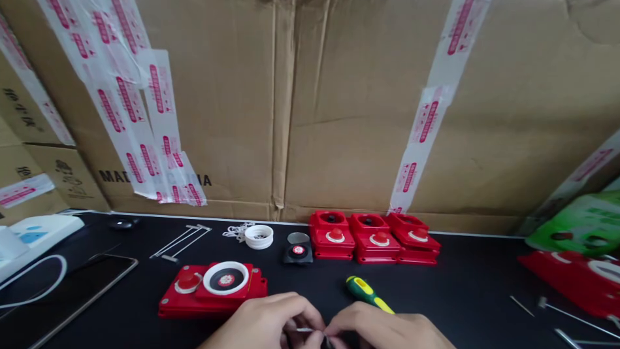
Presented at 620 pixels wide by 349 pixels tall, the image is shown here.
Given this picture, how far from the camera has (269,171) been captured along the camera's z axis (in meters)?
0.40

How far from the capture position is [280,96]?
0.34 m

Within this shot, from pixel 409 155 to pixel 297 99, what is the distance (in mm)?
239

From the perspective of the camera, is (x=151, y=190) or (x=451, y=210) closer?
(x=151, y=190)

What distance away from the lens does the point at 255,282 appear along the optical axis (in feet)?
0.81

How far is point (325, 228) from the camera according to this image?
37.8 cm

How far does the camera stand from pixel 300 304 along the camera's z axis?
0.627 ft

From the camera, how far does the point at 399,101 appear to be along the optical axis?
1.175 feet

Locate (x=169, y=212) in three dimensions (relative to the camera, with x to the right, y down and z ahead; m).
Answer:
(-0.325, 0.115, 0.429)

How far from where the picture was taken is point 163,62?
0.970ft

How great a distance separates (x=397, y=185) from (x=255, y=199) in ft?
0.98

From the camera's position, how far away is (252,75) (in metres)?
0.32

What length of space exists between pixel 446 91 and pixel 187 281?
50.9cm

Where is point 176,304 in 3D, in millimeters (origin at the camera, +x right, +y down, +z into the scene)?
(-154, 198, 199)

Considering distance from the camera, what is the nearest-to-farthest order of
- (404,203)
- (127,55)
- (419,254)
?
(127,55)
(419,254)
(404,203)

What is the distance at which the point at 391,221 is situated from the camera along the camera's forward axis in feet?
1.38

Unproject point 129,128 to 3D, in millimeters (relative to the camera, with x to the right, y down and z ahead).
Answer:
(-314, -106, 336)

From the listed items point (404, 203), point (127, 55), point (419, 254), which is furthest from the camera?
point (404, 203)

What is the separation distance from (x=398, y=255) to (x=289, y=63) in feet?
1.47

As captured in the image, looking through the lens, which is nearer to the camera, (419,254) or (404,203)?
(419,254)

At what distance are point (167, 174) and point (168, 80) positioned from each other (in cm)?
21.3

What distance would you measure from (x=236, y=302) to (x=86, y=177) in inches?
17.21

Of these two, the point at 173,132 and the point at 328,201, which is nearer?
the point at 173,132
